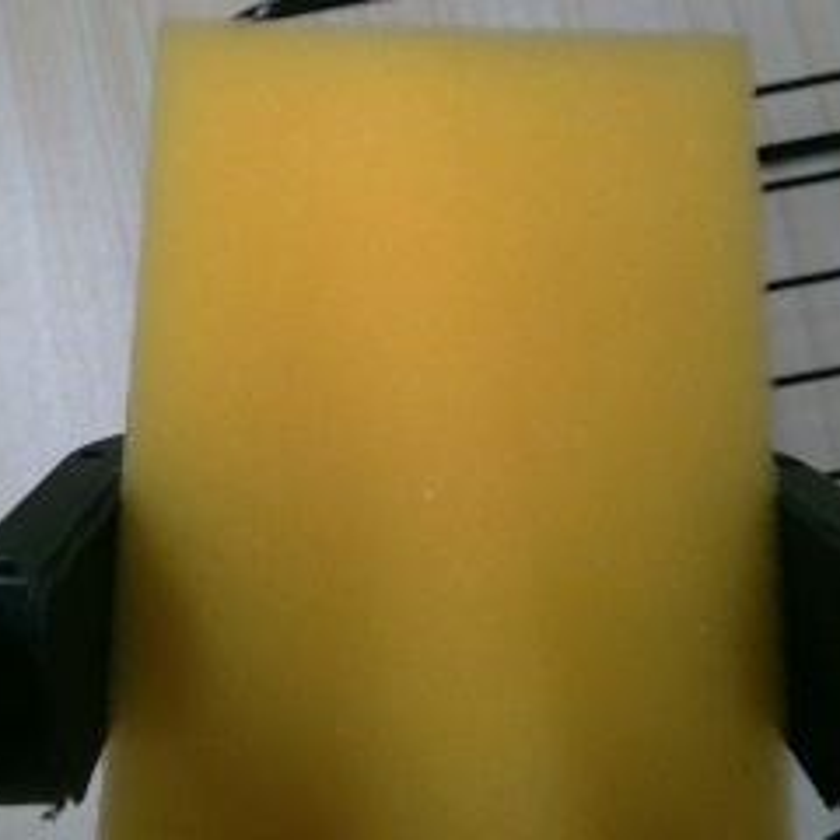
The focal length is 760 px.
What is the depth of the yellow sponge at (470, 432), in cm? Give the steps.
Physical span ~ 6.6 cm
Opposite edges: (127, 432), (764, 432)
Apparent span = 764 - 127 = 637 px
Distance from the camera = focal length * physical span / apparent span = 760 * 6.6 / 637 = 7.9 cm
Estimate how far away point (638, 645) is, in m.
0.076
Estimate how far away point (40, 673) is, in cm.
6.3
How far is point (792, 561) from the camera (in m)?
0.078
